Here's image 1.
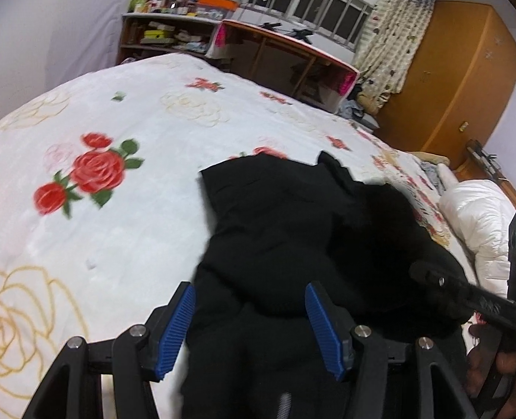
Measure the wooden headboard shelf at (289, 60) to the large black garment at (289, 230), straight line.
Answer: 182.6 cm.
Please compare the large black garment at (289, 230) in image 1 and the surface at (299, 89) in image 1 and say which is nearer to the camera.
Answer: The large black garment at (289, 230) in image 1.
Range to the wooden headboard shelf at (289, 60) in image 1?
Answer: 156.5 cm.
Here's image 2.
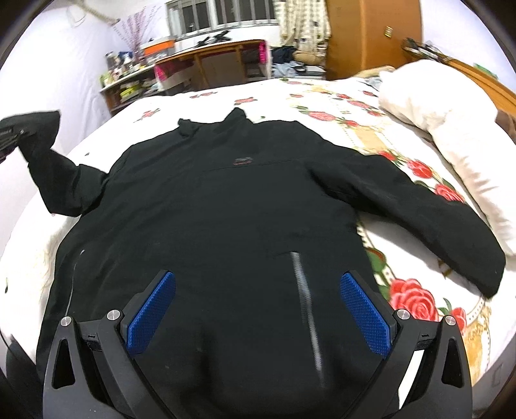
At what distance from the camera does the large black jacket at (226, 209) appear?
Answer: 27.5 cm.
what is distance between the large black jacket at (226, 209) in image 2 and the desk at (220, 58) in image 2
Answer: 190.8 cm.
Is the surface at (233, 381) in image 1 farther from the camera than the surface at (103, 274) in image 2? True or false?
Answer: False.
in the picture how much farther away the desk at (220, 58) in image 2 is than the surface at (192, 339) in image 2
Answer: 126.7 cm.
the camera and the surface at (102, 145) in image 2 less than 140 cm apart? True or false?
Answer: True.
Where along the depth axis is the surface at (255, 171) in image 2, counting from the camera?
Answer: 32.8 cm.
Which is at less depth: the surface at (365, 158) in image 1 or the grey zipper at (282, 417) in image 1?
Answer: The grey zipper at (282, 417) in image 1.
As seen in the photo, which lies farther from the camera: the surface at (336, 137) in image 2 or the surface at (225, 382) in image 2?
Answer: The surface at (336, 137) in image 2.
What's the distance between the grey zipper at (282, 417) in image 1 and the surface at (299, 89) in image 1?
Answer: 172.2 cm.
